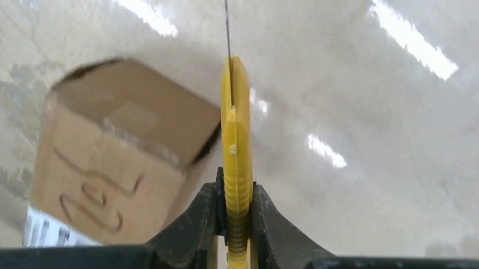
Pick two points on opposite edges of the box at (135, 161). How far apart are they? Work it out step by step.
Physical size: about 8.1 cm
Edges: (38, 146), (201, 172)
Size in pixels = sqrt((201 - 38)^2 + (172 - 146)^2) = 165 px
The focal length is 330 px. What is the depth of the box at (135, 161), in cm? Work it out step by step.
Depth = focal length * physical size / size in pixels = 330 * 8.1 / 165 = 16.2 cm
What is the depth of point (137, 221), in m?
0.17
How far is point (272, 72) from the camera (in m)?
0.19
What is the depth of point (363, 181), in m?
0.21
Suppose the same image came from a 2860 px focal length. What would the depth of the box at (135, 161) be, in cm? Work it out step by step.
Depth = focal length * physical size / size in pixels = 2860 * 8.1 / 165 = 140.4 cm
